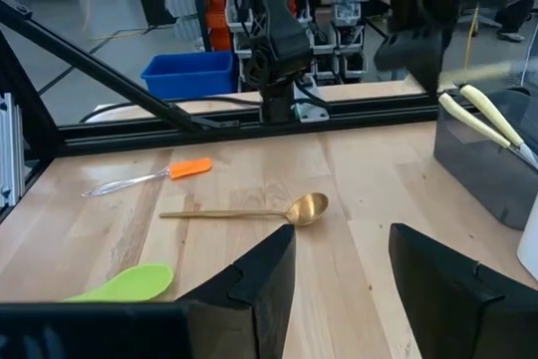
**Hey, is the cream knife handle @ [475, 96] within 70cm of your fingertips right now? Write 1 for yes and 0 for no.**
1

